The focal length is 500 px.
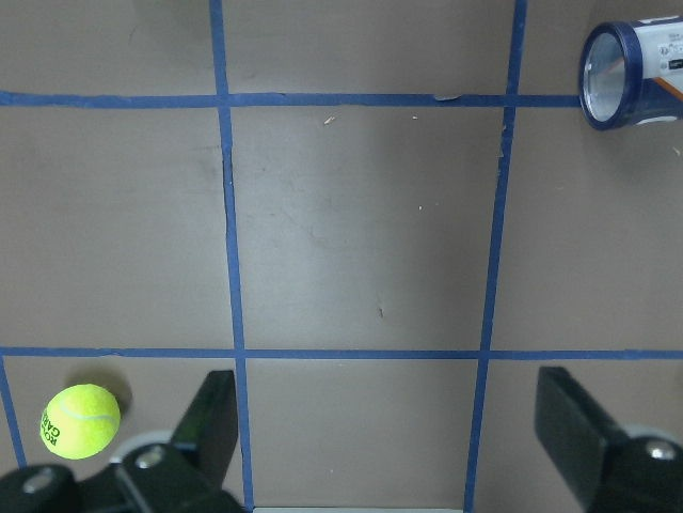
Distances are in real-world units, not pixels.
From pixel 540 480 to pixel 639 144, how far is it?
1.173 feet

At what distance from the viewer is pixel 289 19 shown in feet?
1.29

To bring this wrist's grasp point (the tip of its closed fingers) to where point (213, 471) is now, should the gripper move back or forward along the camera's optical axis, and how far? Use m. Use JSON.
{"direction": "back", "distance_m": 0.043}

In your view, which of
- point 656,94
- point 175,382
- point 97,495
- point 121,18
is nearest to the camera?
point 97,495

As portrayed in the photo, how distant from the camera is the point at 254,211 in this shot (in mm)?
443

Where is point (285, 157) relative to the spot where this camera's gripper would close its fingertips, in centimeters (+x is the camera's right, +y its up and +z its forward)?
(-6.7, 12.2, 26.9)

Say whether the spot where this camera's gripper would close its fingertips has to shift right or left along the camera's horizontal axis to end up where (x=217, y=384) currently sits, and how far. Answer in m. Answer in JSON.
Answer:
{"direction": "left", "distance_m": 0.046}

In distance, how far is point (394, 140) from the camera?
0.42 meters

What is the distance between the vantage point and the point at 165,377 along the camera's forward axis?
49.7cm

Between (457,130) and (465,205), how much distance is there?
6.5 centimetres

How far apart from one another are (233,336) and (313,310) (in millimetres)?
82

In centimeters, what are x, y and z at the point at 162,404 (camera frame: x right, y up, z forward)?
(-19.0, -15.2, 50.7)

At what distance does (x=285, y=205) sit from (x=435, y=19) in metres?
0.20

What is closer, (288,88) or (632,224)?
(288,88)

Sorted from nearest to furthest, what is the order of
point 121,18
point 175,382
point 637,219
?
point 121,18, point 637,219, point 175,382

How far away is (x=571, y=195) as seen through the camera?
439 millimetres

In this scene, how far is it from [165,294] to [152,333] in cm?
4.5

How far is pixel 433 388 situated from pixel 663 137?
1.007ft

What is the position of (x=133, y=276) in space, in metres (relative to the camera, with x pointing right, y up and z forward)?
(-0.200, -0.020, 0.463)

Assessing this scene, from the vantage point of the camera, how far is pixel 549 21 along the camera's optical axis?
0.40m

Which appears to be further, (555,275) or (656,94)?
(555,275)

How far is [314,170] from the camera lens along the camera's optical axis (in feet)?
1.42

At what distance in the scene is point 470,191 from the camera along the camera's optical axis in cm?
43.8

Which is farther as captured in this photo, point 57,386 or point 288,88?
point 57,386

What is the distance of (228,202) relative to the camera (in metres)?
0.44

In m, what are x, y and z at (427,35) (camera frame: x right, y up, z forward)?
(0.062, 0.175, 0.398)

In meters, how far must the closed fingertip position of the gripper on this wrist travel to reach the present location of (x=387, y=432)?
0.39
